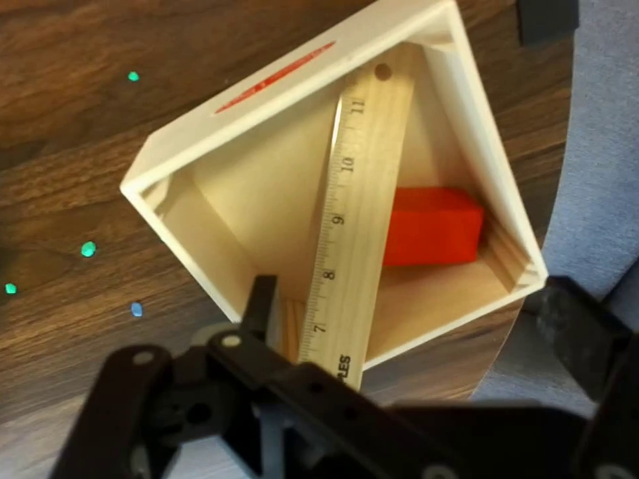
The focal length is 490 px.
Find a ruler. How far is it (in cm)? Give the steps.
Location: (351, 233)
Opposite edges: (321, 217), (388, 230)
Size in pixels = sqrt((388 - 321)**2 + (230 - 217)**2) = 68 px
Physical size ~ 3.0 cm
Depth = focal length * physical size / size in pixels = 490 * 3.0 / 68 = 21.6 cm
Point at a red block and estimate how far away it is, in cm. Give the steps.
Location: (435, 226)
Opposite edges: (434, 187), (434, 264)
Size in pixels = 264 - 187 = 77 px
Physical size ~ 3.9 cm
Depth = focal length * physical size / size in pixels = 490 * 3.9 / 77 = 24.8 cm
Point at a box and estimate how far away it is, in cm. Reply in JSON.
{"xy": [186, 142], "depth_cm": 18.2}
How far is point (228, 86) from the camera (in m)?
0.22
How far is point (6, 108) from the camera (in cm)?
21.7
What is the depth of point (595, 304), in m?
0.13
